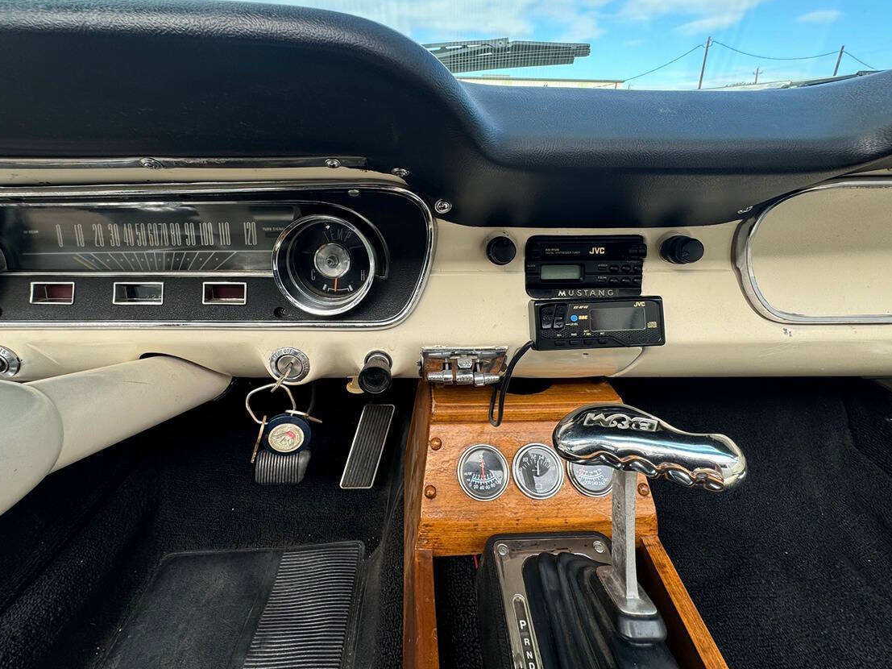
Question: What depth would a depth sensor at the camera report for the jvc car stereo near [583, 267]?
Answer: Around 49.5 cm.

Question: What's the minimum gripper opening that fits around the chrome gauge bezel near [291, 273]?
Answer: Around 9.4 cm.

